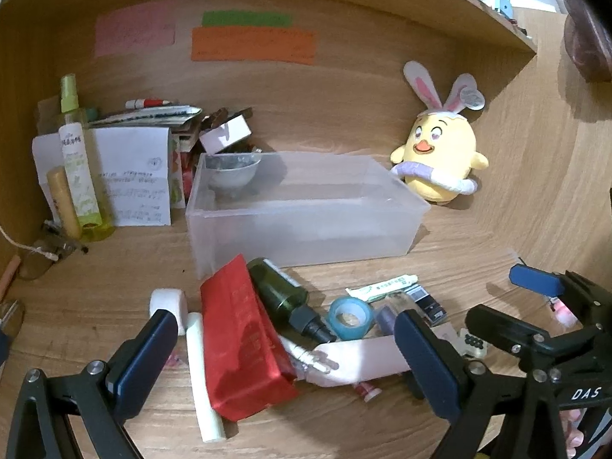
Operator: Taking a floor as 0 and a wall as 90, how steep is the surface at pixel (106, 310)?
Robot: Around 0 degrees.
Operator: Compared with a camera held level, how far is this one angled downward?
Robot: Around 34 degrees.
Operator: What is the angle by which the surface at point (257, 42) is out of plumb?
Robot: Around 1 degree.
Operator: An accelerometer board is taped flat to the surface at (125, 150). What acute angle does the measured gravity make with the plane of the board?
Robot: Around 2 degrees.
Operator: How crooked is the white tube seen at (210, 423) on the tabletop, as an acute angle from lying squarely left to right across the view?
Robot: Around 68 degrees.
